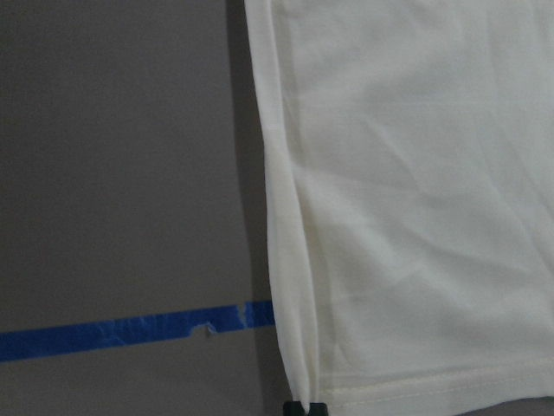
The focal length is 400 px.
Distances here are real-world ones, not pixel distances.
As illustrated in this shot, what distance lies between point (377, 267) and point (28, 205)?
0.14 m

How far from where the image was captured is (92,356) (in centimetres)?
14.8

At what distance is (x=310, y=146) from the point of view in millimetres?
166

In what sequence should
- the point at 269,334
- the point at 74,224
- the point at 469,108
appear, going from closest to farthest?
the point at 74,224, the point at 269,334, the point at 469,108

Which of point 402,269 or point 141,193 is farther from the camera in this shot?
point 402,269

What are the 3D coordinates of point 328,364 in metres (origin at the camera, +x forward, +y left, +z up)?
(0.173, -0.022, -0.066)

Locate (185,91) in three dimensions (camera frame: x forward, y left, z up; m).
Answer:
(0.151, 0.034, 0.045)

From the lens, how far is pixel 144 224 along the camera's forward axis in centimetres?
15.0

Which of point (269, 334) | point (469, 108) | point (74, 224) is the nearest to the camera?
point (74, 224)

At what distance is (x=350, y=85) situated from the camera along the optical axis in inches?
6.63

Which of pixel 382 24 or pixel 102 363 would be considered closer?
pixel 102 363

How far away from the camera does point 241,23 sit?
0.15 meters

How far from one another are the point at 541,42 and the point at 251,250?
0.560 feet

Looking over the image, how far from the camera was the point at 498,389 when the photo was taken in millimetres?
194

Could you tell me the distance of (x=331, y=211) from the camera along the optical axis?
167 millimetres

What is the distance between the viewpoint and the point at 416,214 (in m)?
0.18

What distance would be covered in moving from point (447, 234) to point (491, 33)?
95 millimetres

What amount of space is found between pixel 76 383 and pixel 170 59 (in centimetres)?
12.4

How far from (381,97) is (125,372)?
0.15 metres

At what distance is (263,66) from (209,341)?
0.11 m

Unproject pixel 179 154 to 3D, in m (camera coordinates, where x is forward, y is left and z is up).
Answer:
(0.152, 0.037, 0.021)

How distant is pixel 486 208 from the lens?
0.19 m

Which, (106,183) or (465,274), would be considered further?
(465,274)
